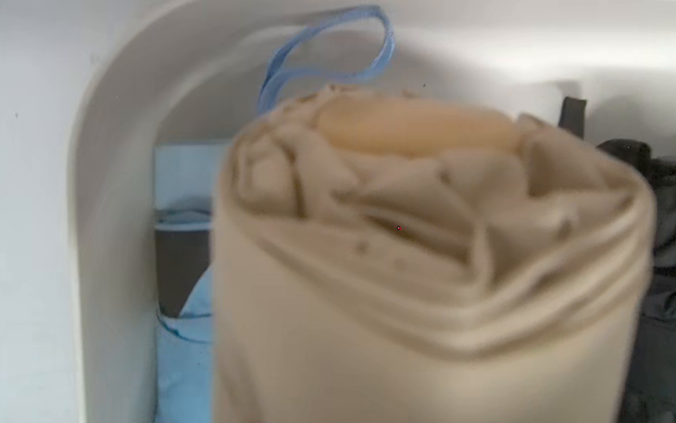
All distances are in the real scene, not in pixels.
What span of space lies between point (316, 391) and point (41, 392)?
0.21 m

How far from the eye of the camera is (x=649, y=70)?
222mm

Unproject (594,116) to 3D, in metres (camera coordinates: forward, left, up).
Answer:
(0.226, -0.117, 0.040)

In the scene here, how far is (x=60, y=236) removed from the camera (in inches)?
9.02

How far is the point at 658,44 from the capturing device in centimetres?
21.6

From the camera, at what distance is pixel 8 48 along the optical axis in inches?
8.37

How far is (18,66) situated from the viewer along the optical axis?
0.21m

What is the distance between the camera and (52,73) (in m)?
0.21

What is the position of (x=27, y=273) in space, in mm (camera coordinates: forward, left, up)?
(232, 121, -20)

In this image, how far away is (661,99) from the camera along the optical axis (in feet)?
0.74

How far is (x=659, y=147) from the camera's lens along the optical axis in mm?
230

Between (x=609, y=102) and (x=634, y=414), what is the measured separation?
119mm

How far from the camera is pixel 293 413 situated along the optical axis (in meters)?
0.07

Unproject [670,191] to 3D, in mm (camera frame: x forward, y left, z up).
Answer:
(178, -119, 6)

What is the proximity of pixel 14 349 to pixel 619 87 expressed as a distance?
27.4 cm
